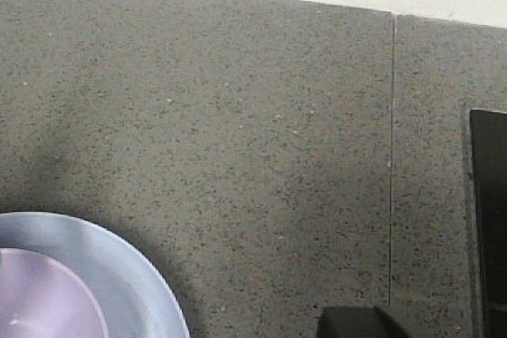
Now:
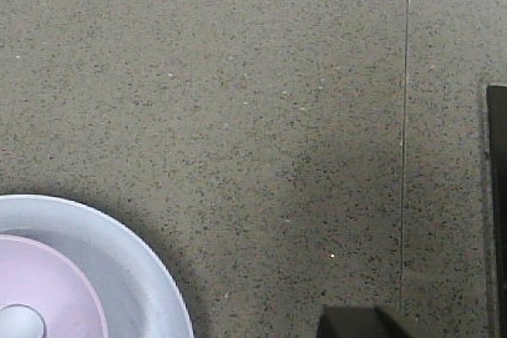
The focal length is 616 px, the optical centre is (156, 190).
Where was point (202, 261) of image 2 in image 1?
[200, 275]
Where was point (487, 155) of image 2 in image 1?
[471, 175]
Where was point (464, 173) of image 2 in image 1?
[448, 193]
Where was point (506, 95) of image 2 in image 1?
[488, 119]
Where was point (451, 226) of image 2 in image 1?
[437, 242]
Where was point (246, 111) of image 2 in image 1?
[241, 134]
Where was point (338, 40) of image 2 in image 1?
[328, 67]
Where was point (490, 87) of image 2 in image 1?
[472, 112]
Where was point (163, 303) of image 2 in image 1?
[162, 314]
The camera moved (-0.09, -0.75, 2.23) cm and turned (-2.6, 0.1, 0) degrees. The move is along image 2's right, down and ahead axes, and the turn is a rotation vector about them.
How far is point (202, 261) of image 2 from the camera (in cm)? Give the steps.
Same point in image 1: (200, 275)
Lens distortion: small
Without the rotation = (200, 275) rotated by (2.6, -0.1, 0) degrees = (199, 247)
Disparity in y = 247 − 261 = -14 px
Pixels from centre = 247 − 190 = 57 px
Depth = (focal length × move down − pixels from centre × move ahead) / disparity = (616 × (-0.75) − 57 × 2.23) / (-14) = (-462 − 127.11) / (-14) = -589.11 / (-14) = 42.1 cm
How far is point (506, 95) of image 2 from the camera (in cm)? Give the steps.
Same point in image 1: (488, 119)
Lens distortion: small
Without the rotation = (488, 119) rotated by (2.6, -0.1, 0) degrees = (489, 91)
Disparity in x = 489 − 506 = -17 px
Pixels from centre = 489 − 156 = 333 px
Depth = (focal length × move right − pixels from centre × move ahead) / disparity = (616 × (-0.09) − 333 × 2.23) / (-17) = (-55.44 − 742.59) / (-17) = -798.03 / (-17) = 46.9 cm
